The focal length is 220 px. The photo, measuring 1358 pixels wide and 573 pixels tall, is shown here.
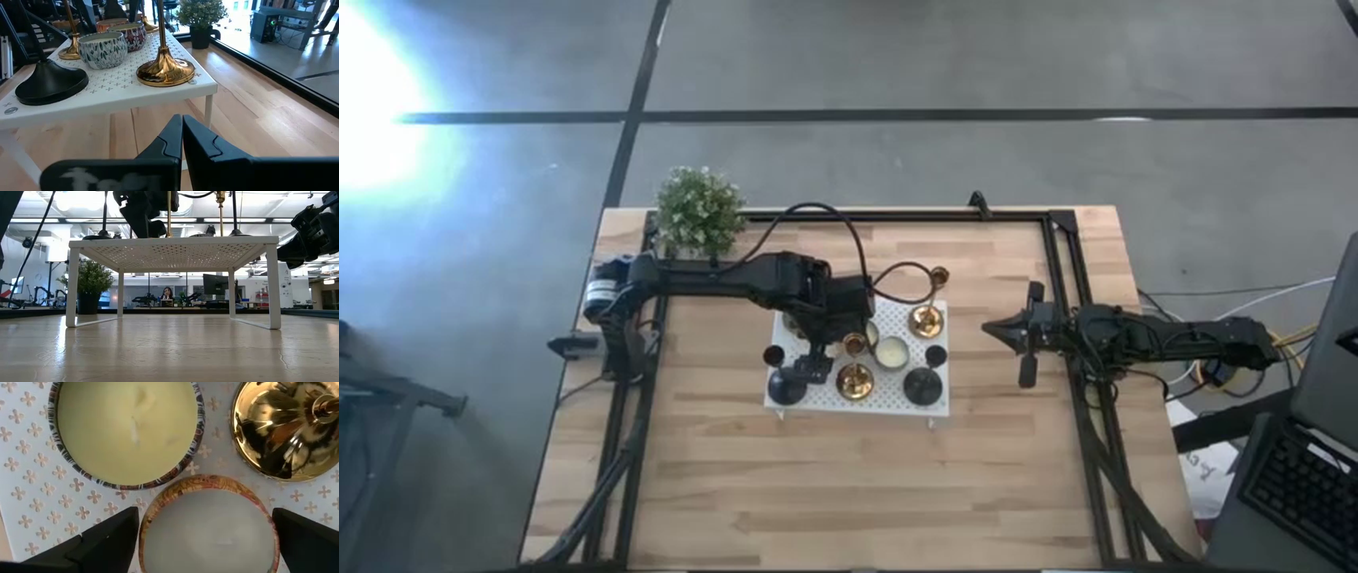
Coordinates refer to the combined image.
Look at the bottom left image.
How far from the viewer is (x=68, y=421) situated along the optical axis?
89 millimetres

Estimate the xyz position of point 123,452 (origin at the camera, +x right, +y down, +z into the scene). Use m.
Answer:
(-0.018, -0.010, 0.090)

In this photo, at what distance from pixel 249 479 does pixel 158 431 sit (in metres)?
0.061

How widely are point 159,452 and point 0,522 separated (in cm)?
29.0

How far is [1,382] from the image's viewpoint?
121 mm

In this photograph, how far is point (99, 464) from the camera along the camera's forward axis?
3.53 inches

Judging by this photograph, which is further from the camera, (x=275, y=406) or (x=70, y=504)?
(x=70, y=504)

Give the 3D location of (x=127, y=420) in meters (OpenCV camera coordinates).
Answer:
(-0.016, -0.022, 0.089)

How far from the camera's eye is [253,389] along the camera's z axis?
0.106 m

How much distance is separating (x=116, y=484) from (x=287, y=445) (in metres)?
0.082

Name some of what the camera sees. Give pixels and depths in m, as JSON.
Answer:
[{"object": "white rack", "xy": [13, 483], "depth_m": 0.127}, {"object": "cream candle", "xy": [126, 414], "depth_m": 0.089}, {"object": "gold holder", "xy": [295, 418], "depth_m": 0.099}, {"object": "white candle tin", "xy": [208, 534], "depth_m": 0.090}]

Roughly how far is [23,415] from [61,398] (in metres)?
0.051

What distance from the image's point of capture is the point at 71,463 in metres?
0.089

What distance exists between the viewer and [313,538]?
0.074 m

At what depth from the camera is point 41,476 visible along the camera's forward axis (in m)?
0.126

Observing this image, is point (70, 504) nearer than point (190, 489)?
No

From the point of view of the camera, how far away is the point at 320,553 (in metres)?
0.071

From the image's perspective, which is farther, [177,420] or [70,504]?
[70,504]
